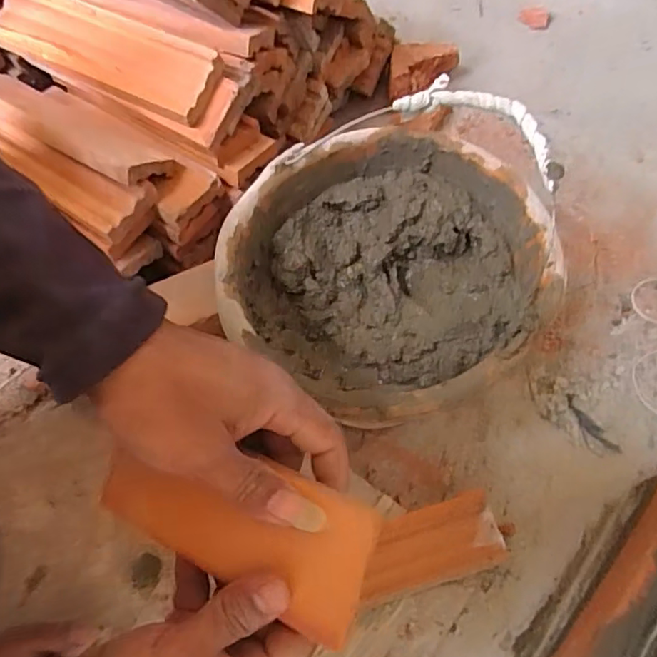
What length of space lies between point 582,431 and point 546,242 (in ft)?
0.68

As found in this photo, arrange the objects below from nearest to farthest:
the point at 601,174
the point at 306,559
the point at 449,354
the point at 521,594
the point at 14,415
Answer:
the point at 306,559, the point at 449,354, the point at 521,594, the point at 14,415, the point at 601,174

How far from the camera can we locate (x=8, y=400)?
51.6 centimetres

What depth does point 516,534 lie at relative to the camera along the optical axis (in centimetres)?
47.1

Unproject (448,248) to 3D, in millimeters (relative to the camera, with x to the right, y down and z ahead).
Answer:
(97, -62, 461)

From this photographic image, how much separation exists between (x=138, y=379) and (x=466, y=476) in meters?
0.36

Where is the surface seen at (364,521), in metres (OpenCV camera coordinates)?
(0.016, 0.087, 0.239)

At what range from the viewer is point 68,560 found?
0.44 metres

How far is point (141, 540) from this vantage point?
0.45m

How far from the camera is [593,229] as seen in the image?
0.64m

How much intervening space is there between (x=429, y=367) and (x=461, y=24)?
2.081 ft

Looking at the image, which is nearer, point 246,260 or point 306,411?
point 306,411

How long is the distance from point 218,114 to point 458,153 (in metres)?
0.20

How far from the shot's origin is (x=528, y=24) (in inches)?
32.38

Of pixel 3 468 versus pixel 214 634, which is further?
pixel 3 468

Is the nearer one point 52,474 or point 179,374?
point 179,374

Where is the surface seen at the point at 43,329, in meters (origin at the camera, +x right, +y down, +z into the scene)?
(-0.111, 0.001, 0.209)

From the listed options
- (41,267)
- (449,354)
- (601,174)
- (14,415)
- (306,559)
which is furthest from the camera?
(601,174)

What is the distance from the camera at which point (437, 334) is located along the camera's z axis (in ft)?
1.38

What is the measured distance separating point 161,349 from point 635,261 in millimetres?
570

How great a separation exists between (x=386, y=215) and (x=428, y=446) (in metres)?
0.21

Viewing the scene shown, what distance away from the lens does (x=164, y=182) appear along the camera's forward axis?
1.649 ft

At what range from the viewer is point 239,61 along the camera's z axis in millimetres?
514
